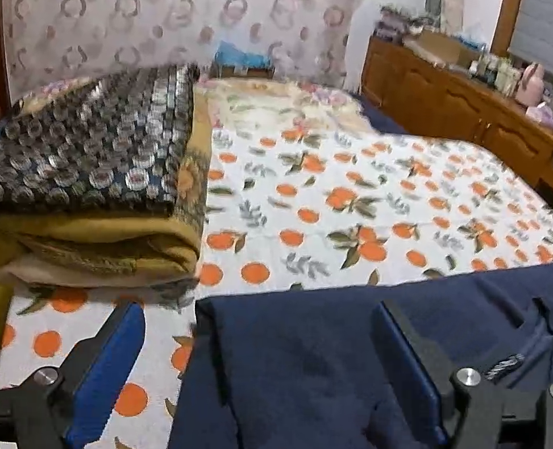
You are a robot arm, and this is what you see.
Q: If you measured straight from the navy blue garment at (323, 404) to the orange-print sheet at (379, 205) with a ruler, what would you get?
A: 22.1 cm
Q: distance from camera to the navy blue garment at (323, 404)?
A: 17.5 cm
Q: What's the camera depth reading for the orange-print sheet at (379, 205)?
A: 34.5 cm
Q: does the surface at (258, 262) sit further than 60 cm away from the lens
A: no
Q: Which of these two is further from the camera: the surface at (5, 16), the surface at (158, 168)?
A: the surface at (5, 16)
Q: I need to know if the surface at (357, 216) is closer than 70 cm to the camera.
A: yes
